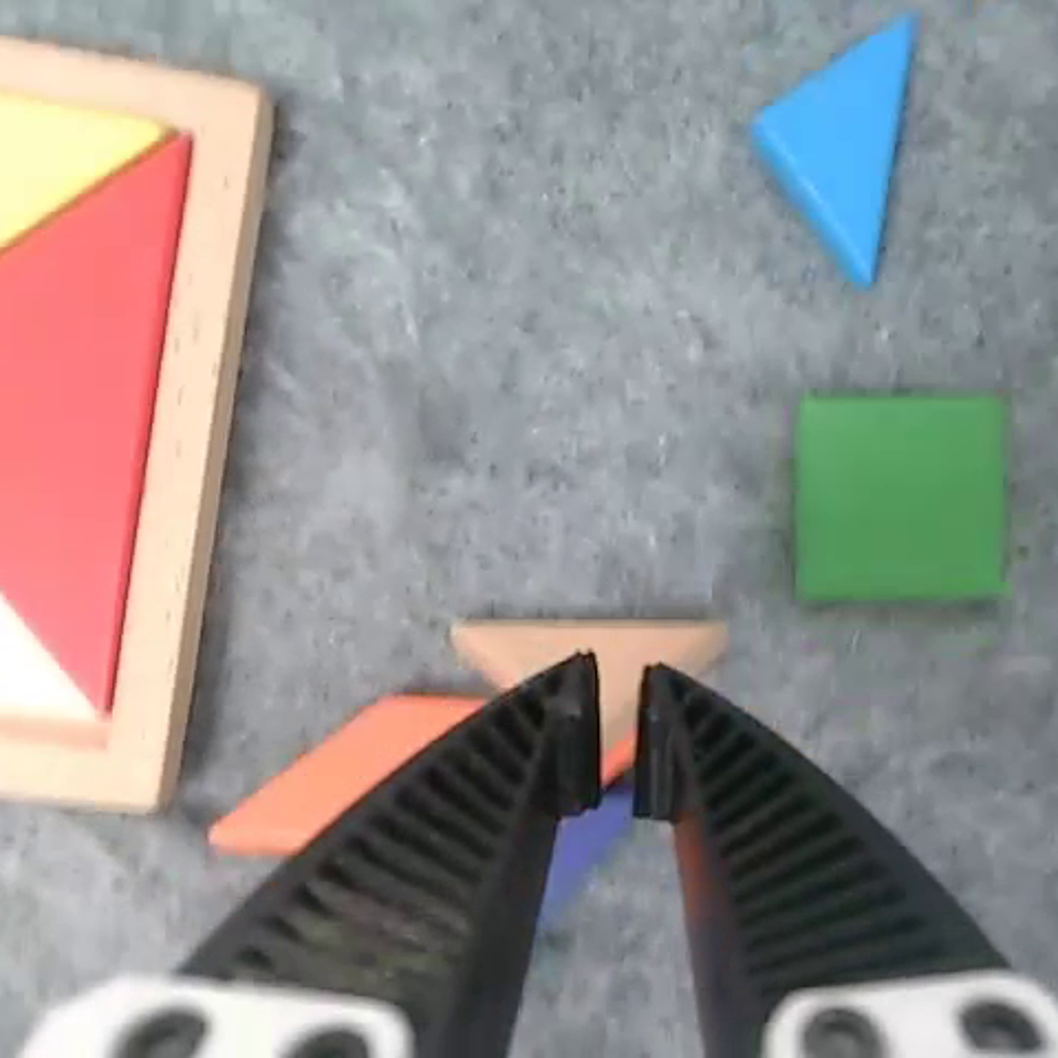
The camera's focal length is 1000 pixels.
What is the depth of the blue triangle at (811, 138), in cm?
17.1
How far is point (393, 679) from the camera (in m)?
0.176
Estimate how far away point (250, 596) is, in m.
0.174
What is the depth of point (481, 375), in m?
0.175
